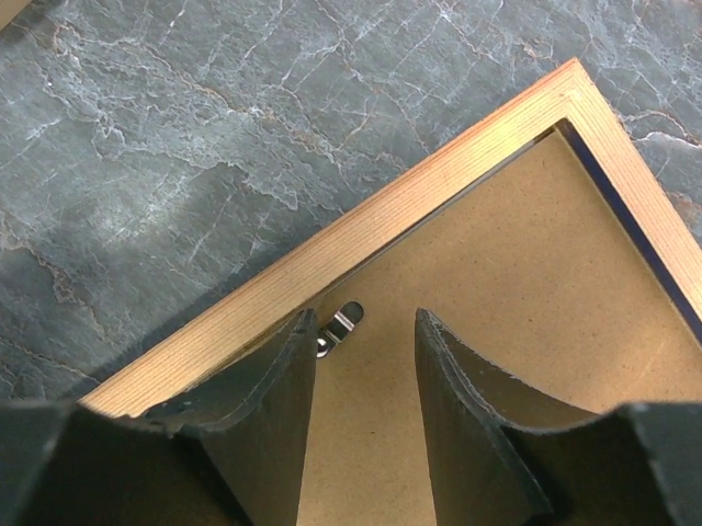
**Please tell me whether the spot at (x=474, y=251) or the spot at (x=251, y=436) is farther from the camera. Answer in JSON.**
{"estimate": "spot at (x=474, y=251)"}

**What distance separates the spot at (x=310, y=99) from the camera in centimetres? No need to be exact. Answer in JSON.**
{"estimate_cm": 17}

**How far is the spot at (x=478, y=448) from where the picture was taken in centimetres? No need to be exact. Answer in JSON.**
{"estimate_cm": 6}

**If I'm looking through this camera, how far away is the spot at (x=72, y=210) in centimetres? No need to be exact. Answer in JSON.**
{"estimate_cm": 16}

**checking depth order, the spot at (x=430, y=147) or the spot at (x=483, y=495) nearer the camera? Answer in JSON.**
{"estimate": "spot at (x=483, y=495)"}

